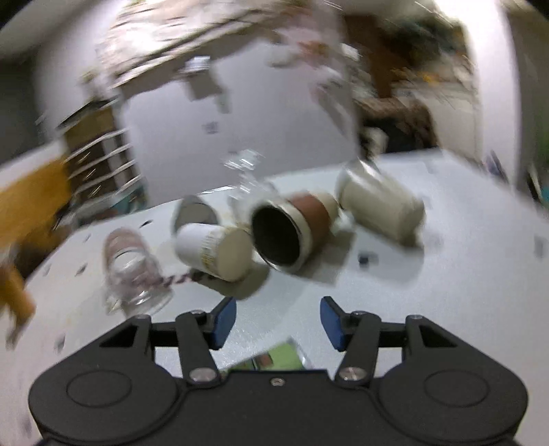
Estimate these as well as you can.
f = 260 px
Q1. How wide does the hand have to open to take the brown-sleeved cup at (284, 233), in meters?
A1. 0.096 m

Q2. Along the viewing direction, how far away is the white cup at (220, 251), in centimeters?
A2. 27.1 cm

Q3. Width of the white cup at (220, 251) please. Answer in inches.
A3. 2.2 in

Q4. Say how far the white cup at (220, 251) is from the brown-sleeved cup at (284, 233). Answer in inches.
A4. 3.0 in

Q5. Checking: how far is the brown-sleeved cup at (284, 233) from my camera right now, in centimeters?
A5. 29.2 cm

